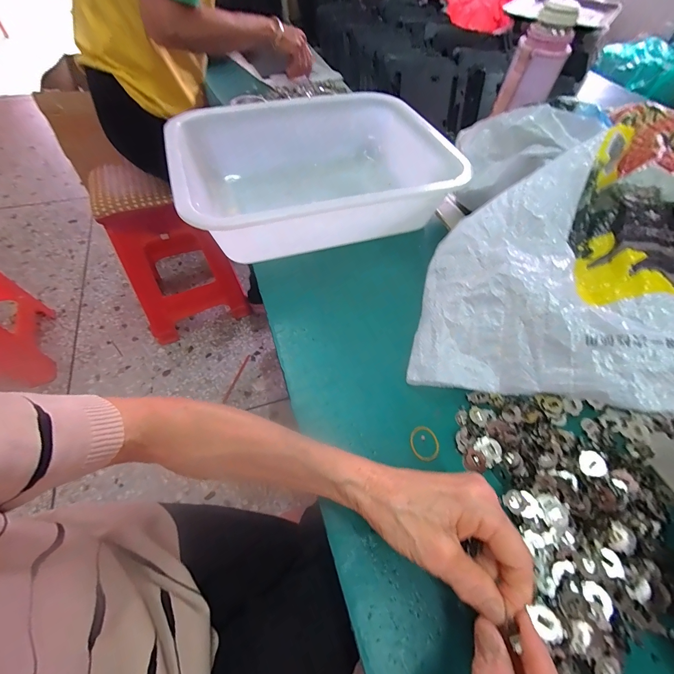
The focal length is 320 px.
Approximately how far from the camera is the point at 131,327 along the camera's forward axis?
1.344m

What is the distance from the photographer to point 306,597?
370mm

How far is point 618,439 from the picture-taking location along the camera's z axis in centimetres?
31.3

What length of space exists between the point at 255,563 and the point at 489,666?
0.286m

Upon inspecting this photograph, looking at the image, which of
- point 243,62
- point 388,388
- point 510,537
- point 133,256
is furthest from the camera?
point 133,256

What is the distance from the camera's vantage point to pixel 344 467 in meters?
0.236

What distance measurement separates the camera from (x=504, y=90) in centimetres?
47.7

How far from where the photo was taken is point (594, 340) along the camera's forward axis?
0.256m

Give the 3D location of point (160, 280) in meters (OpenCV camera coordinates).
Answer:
(-0.842, -0.272, 1.554)

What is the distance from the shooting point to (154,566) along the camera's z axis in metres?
0.313

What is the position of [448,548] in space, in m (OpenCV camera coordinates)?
(0.067, 0.127, 0.195)

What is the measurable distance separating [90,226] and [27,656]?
2.131 metres

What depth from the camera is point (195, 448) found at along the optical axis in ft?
0.895

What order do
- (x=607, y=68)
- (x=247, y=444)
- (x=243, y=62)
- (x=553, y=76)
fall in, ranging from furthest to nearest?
(x=607, y=68) > (x=243, y=62) > (x=553, y=76) > (x=247, y=444)

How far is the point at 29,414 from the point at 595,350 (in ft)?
1.332

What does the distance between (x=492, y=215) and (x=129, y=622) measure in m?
0.510

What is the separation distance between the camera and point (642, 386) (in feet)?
0.787

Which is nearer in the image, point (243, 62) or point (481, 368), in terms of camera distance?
point (481, 368)

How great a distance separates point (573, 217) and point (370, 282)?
0.239 m

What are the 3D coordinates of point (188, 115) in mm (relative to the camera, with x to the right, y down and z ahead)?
(-221, -330, 483)

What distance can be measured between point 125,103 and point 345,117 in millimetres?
539

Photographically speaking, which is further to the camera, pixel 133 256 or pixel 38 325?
pixel 38 325

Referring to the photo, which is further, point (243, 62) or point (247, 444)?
point (243, 62)
